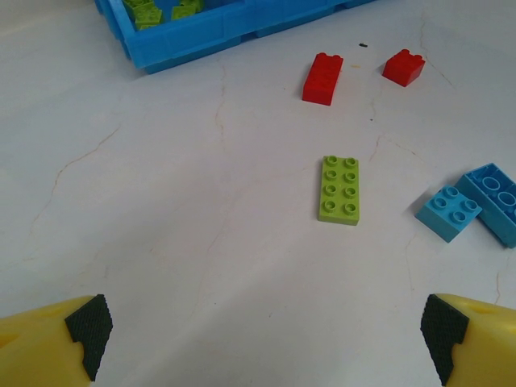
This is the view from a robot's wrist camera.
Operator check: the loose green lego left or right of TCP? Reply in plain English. The answer is right.
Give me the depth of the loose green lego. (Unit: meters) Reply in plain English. I'd say 0.264 m.
